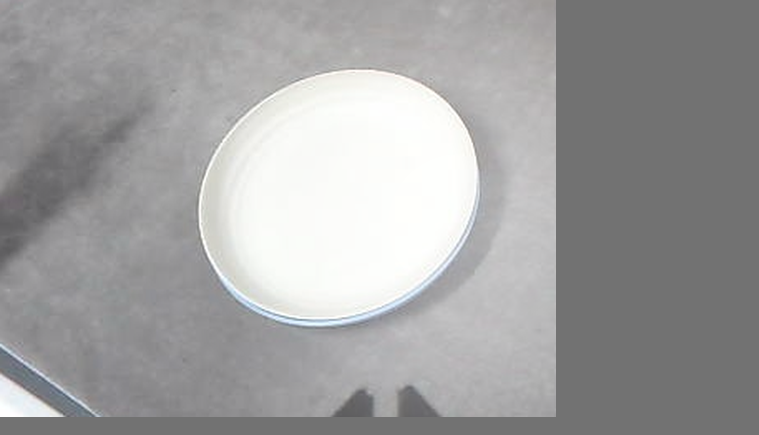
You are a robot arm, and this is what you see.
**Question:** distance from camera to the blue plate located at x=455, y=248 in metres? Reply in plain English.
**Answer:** In this image, the depth of the blue plate located at x=455, y=248 is roughly 0.471 metres.

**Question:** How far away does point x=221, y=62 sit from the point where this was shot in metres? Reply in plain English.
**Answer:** Point x=221, y=62 has a depth from the camera of 0.687 metres.

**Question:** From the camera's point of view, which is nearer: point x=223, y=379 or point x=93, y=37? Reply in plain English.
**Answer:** Depth-wise, of point x=223, y=379 and point x=93, y=37, the nearer is point x=223, y=379.

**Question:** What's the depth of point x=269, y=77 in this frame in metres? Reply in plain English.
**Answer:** The depth of point x=269, y=77 is 0.657 metres.

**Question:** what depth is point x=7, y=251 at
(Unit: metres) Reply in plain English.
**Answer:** The z-distance from the camera to point x=7, y=251 is 0.639 metres.

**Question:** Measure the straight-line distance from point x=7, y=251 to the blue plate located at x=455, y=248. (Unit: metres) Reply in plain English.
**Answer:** From point x=7, y=251 to the blue plate located at x=455, y=248 it is 0.368 metres.

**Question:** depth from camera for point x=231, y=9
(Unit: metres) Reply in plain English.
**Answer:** The z-distance from the camera to point x=231, y=9 is 0.724 metres.

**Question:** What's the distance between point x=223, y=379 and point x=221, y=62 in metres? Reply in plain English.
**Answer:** Straight-line distance, point x=223, y=379 to point x=221, y=62: 0.304 metres.

